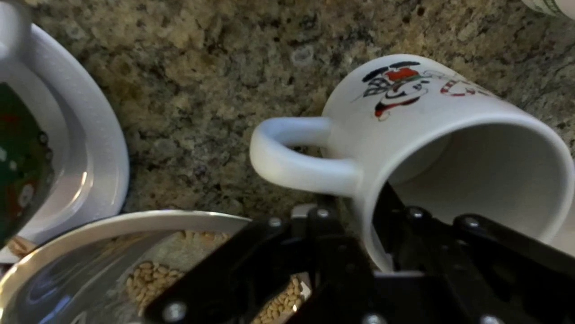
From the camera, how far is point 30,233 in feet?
0.728

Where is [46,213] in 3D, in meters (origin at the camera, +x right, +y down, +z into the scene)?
(-0.163, 0.034, 0.221)

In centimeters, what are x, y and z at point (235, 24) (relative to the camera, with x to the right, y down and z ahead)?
(-3.1, -7.9, 18.8)

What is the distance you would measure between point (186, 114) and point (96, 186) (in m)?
0.078

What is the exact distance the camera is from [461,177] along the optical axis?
0.205 m

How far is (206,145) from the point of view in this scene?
219 mm

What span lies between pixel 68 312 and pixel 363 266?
8.05 inches

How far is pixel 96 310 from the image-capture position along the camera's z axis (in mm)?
224

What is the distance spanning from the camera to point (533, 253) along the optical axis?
103 millimetres

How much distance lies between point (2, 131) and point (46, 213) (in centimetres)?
10.6

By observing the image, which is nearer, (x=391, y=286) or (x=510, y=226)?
(x=391, y=286)

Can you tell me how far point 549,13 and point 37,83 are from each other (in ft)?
0.916

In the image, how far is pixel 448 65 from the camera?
0.211 meters

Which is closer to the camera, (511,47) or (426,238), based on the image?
(426,238)

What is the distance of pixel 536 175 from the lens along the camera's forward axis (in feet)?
0.520

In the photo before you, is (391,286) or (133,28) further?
(133,28)

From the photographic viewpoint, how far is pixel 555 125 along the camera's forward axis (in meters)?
0.237
